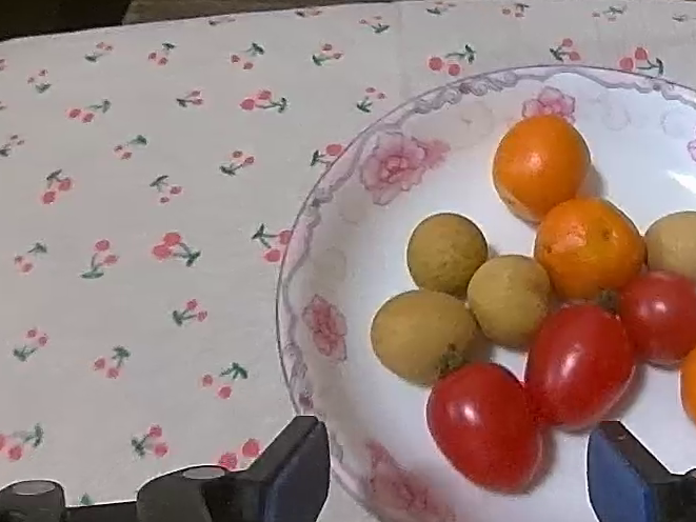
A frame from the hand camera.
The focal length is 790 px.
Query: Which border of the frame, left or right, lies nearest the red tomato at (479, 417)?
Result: right
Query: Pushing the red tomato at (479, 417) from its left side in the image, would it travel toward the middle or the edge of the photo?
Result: the edge
